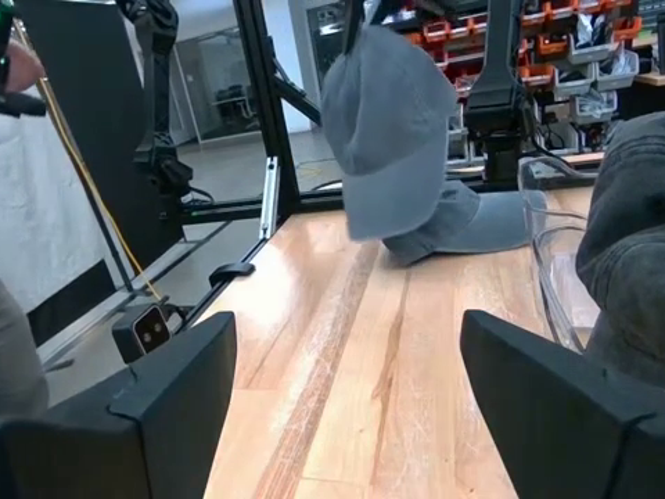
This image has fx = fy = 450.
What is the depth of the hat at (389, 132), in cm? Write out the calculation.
Physical size ≈ 20.7 cm
Opposite edges: (389, 31), (389, 236)
Size in the image = 236 − 31 = 205 px
Distance from the camera = focal length × physical size / size in the image = 450 × 20.7 / 205 = 45.4 cm
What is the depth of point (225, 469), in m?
0.31
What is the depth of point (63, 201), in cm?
253.9
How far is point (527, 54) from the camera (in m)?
2.12
